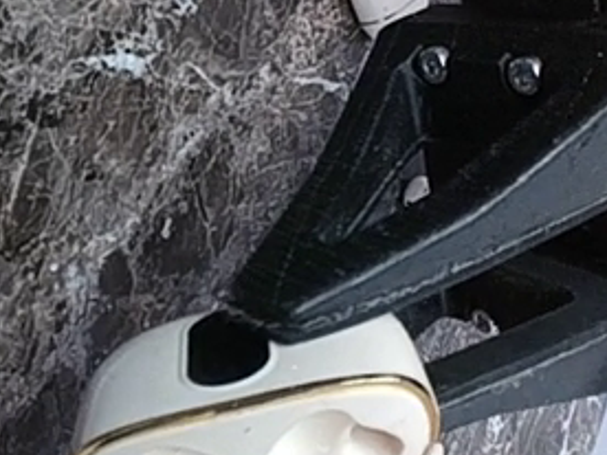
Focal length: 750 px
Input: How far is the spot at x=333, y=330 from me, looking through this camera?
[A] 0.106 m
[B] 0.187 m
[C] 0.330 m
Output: A
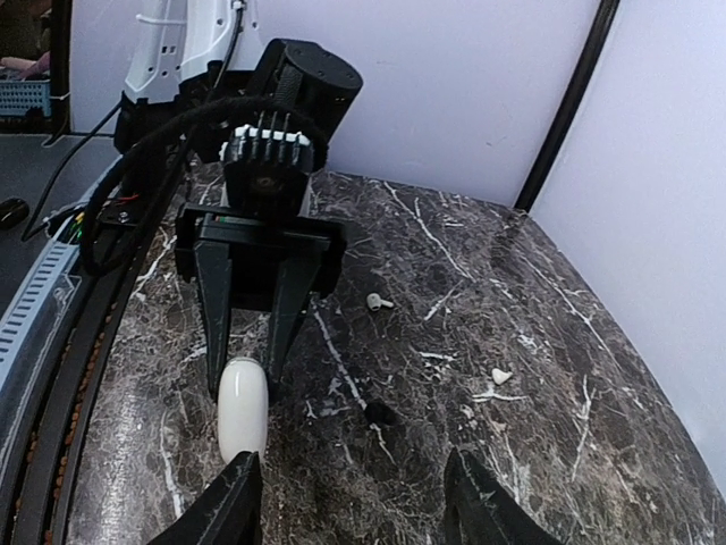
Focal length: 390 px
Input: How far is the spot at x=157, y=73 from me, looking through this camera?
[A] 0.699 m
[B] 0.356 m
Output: B
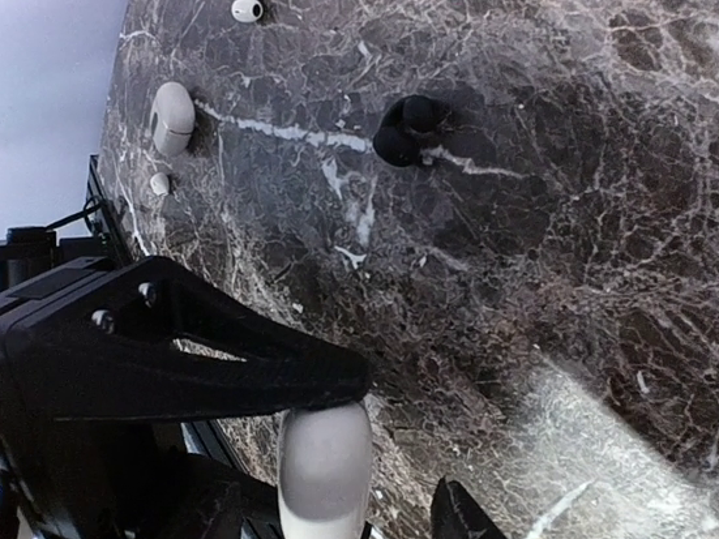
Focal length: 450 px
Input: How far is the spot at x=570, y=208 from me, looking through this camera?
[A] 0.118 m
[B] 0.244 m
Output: A
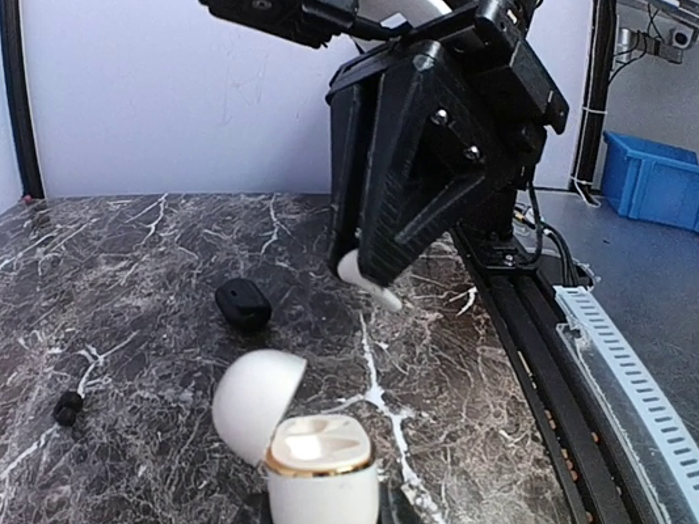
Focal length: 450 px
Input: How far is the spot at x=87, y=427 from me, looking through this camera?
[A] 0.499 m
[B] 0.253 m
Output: B
